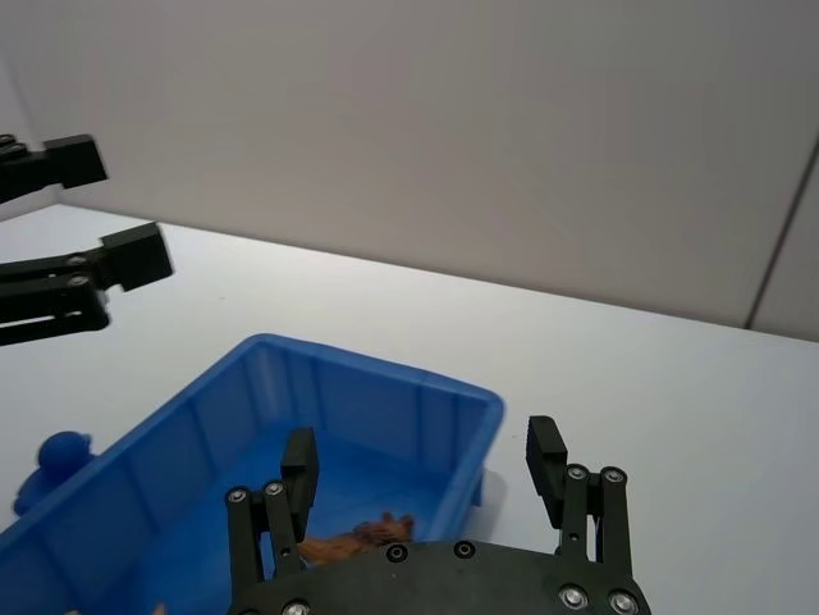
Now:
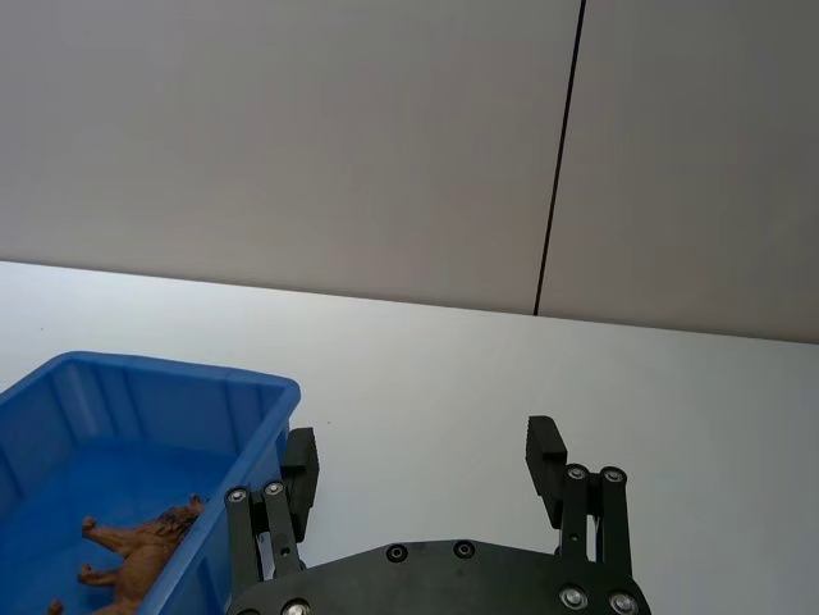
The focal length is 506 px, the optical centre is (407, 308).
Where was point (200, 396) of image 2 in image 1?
[389, 397]
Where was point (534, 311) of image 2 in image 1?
[746, 324]
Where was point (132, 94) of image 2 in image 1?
[318, 65]
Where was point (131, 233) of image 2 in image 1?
[301, 208]
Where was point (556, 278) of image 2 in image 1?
[786, 289]
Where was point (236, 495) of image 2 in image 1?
on the gripper
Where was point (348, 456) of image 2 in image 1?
hidden
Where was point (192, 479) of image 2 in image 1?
[374, 483]
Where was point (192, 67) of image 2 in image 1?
[381, 35]
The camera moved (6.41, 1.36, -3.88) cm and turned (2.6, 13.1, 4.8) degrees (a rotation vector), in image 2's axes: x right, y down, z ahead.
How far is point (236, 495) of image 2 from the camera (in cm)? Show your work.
Same point in image 1: it moves with the camera, so can't triangulate
Depth by eye ≈ 14.5 cm
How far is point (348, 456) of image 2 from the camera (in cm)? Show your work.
Same point in image 1: hidden, so can't triangulate
Depth by eye ≈ 37.2 cm
